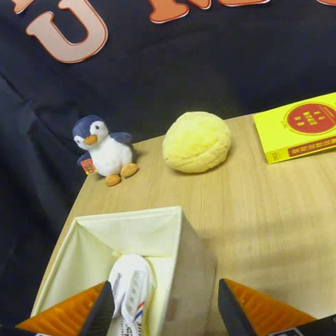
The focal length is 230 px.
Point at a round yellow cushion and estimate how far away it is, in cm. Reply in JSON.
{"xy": [196, 140], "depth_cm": 44.5}
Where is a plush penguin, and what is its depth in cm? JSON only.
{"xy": [105, 149], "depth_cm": 56.9}
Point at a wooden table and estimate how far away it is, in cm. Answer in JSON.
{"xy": [301, 210], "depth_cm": 33.9}
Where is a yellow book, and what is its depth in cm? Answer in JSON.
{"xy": [311, 125], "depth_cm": 38.4}
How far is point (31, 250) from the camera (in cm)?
81.9
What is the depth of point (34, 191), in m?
0.88
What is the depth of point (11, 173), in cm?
79.3
